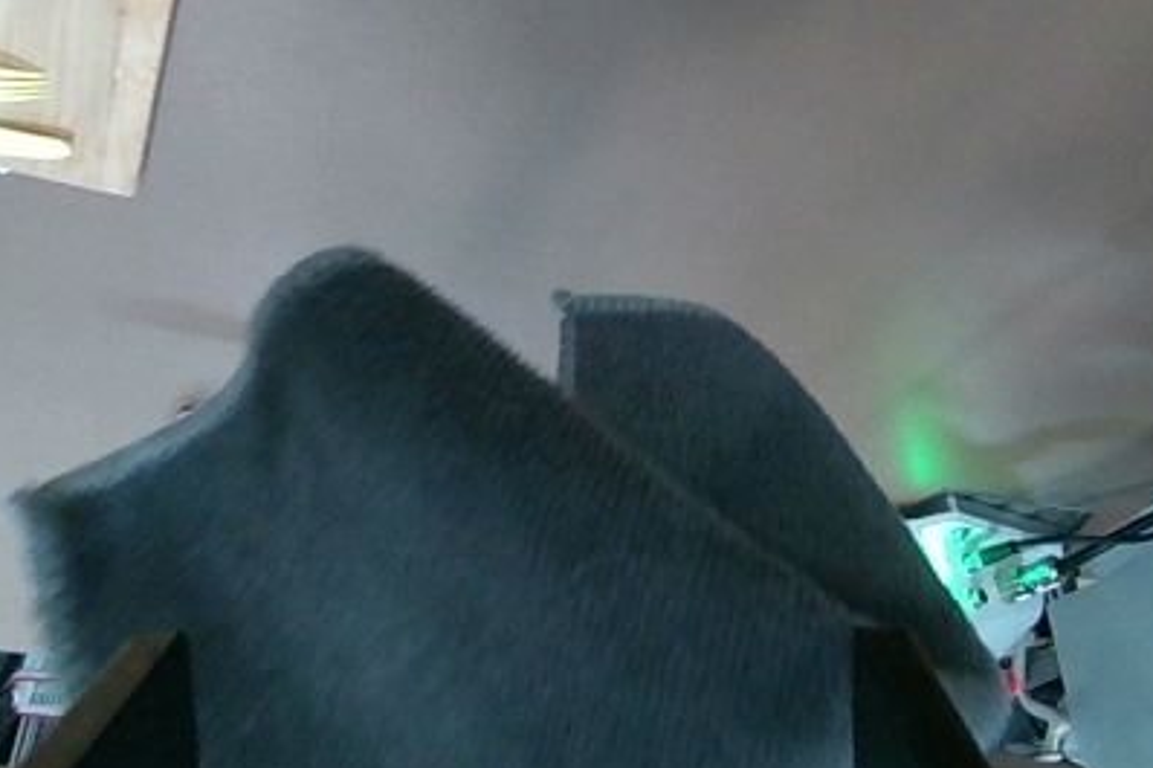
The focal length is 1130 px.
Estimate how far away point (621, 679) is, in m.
0.17
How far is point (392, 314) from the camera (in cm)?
20.2
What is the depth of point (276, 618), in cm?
18.5
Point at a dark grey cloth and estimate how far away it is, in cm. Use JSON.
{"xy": [514, 685], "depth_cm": 17.7}
